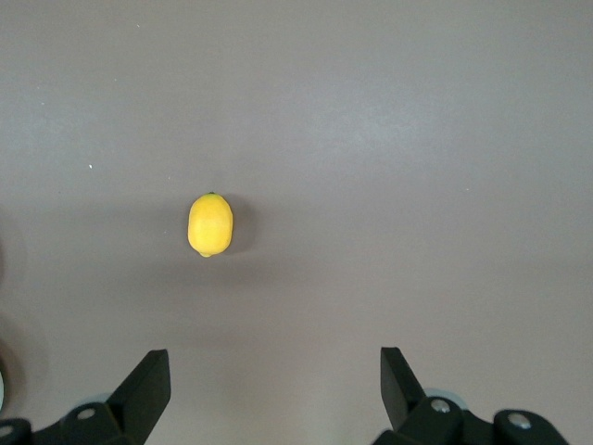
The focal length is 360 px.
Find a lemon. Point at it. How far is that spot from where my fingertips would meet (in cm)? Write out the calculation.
Where the fingertips would meet: pixel (275, 354), depth ≈ 16.4 cm
Lemon: pixel (210, 215), depth ≈ 48.4 cm
Ahead = object depth - fingertip depth = 48.4 - 16.4 = 32.0 cm
Right of the fingertips ≈ -10.8 cm
Down from the fingertips ≈ -7.1 cm
Straight-line distance = √(ahead² + right² + down²) = √(32.0² + (-10.8)² + (-7.1)²) = 34.5 cm
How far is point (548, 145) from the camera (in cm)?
51.7
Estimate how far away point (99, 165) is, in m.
0.530
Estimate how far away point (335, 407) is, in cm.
59.9
